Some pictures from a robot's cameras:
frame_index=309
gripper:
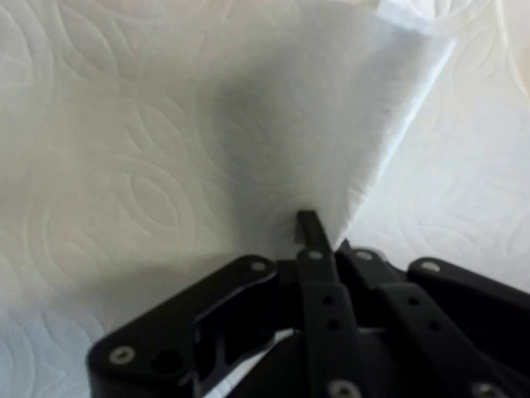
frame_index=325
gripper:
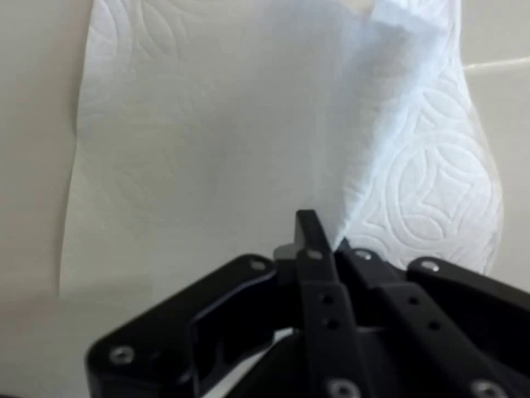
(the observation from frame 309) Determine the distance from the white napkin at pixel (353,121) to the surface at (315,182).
The surface at (315,182) lies at a distance from the white napkin at pixel (353,121) of about 2.8 centimeters.
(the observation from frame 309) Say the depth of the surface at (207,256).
The range from the camera to the surface at (207,256) is 16.9 centimeters.
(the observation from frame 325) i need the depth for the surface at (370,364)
The surface at (370,364) is at a depth of 8.7 centimeters.
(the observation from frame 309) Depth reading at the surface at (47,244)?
The range from the camera to the surface at (47,244) is 15.0 centimeters.
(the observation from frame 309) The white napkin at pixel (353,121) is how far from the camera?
The distance from the camera to the white napkin at pixel (353,121) is 15.8 centimeters.
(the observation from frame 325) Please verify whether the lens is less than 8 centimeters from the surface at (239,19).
No.
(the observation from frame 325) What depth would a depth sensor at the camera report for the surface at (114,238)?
The surface at (114,238) is at a depth of 20.6 centimeters.
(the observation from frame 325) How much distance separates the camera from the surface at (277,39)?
Measured from the camera, the surface at (277,39) is 17.1 centimeters away.
